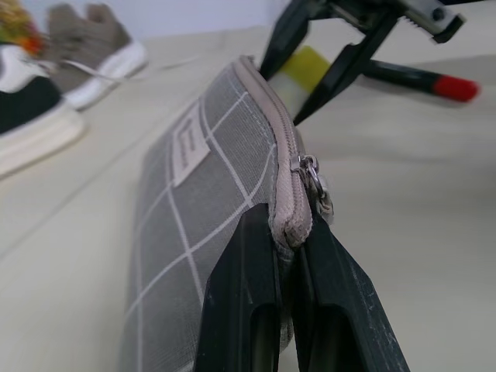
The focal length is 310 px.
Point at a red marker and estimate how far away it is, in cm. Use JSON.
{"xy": [459, 89], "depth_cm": 26.3}
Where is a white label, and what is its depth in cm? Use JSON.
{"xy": [190, 147], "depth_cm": 16.7}
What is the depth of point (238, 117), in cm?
13.6
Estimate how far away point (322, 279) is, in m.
0.062
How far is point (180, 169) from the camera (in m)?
0.168
